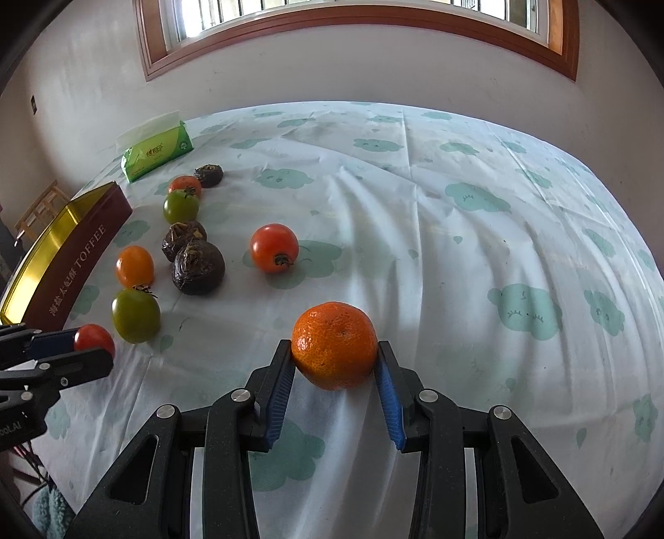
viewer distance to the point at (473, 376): 11.6cm
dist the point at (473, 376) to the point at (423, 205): 14.6cm
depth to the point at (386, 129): 33.3cm
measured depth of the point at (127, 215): 24.2cm
